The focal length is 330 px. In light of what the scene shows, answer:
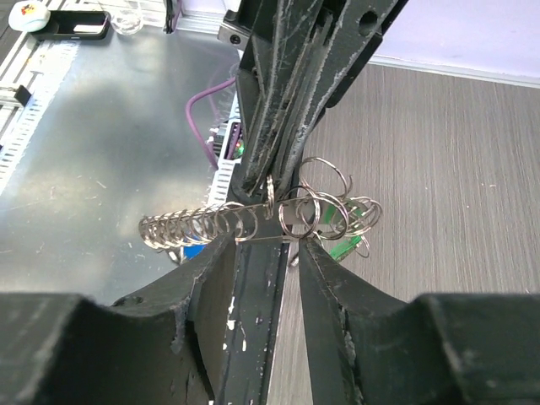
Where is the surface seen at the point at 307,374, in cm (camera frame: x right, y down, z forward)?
(4.9, 23.2, 44.3)

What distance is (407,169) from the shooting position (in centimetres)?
57.4

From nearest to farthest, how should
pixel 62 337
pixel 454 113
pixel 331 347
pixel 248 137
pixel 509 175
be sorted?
pixel 62 337 → pixel 331 347 → pixel 248 137 → pixel 509 175 → pixel 454 113

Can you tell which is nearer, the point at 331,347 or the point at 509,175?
the point at 331,347

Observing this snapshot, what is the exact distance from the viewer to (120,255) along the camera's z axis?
19.56 inches

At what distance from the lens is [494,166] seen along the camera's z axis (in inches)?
22.92

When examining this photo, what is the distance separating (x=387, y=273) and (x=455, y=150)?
0.27 m

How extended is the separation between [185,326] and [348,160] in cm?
54.1

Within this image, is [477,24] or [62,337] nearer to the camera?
[62,337]

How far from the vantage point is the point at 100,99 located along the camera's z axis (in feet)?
2.01

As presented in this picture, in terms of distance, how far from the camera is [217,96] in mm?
624

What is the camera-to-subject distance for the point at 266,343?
0.46 metres

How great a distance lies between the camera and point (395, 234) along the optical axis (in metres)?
0.53

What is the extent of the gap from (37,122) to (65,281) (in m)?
0.31

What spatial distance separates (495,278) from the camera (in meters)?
0.50

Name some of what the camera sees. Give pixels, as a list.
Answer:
- green-headed key (342, 245)
- blue tag (192, 250)

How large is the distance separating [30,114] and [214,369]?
26.86 inches

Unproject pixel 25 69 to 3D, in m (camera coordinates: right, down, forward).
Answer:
(-0.478, -0.258, 0.637)
